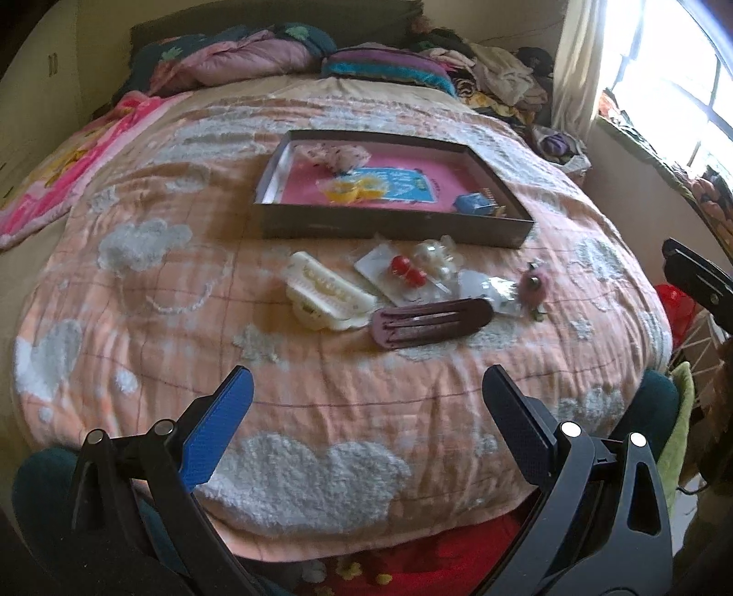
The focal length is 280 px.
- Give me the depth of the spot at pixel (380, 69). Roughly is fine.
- 948 millimeters
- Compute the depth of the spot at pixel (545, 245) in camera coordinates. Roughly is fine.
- 318 millimeters
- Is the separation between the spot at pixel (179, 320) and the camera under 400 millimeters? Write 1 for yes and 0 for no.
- 1
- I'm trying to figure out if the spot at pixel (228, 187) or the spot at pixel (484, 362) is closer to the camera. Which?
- the spot at pixel (484, 362)
